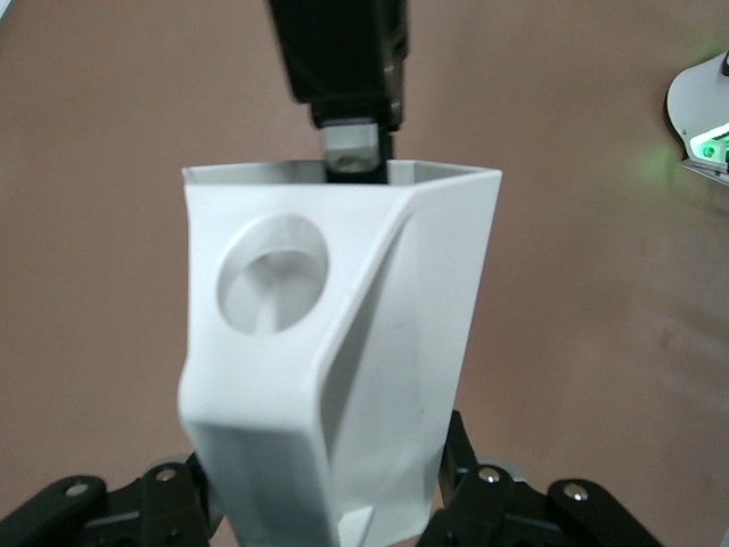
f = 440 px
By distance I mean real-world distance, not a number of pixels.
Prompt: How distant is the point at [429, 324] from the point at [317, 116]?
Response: 8.2 centimetres

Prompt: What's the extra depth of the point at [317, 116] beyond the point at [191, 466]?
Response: 3.0 centimetres

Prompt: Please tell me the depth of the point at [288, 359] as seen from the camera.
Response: 8.1 centimetres

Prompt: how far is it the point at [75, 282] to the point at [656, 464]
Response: 83.4 centimetres

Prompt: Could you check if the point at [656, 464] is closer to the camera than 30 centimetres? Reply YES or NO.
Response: NO

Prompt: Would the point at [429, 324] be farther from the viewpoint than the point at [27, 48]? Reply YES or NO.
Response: NO

